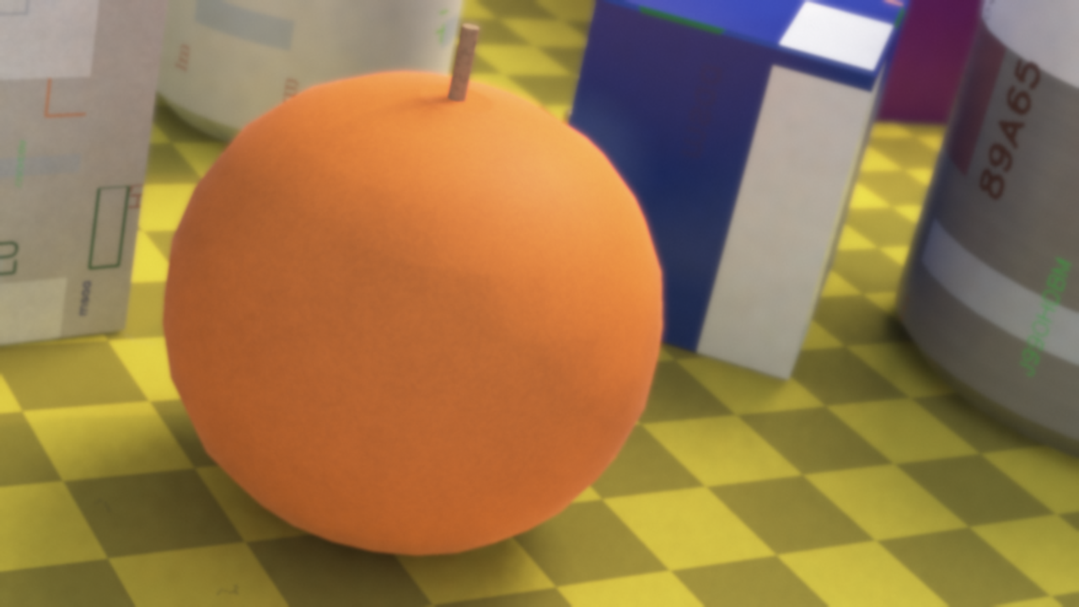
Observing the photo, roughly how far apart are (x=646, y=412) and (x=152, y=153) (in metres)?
0.120

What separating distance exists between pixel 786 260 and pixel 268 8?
114 millimetres

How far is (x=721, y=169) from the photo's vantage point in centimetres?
34.7

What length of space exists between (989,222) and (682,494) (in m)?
0.081

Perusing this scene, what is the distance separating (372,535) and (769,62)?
4.73 inches

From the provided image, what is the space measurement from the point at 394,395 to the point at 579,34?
11.36 inches

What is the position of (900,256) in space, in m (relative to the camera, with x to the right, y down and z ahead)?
(0.077, -0.010, 0.426)

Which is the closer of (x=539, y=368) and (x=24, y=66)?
(x=539, y=368)

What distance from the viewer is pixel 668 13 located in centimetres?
34.0

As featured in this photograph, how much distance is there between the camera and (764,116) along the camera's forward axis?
341 mm

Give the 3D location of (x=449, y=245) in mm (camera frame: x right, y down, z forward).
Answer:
(-11, -7, 247)

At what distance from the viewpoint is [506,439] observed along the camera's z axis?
253 mm

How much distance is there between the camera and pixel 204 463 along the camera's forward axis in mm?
293

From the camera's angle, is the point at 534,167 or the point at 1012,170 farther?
the point at 1012,170

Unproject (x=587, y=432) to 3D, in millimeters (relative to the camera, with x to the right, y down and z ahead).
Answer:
(6, 17, 260)

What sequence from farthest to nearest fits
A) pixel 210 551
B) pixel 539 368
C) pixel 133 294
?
pixel 133 294
pixel 210 551
pixel 539 368

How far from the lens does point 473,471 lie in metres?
0.253

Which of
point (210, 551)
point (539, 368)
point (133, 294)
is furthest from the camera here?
point (133, 294)

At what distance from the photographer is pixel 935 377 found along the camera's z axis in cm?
37.4

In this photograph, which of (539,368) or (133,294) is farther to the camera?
(133,294)

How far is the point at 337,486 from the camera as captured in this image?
255mm

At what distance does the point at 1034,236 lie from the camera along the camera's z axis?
0.344 meters

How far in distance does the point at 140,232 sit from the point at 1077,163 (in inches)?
6.45
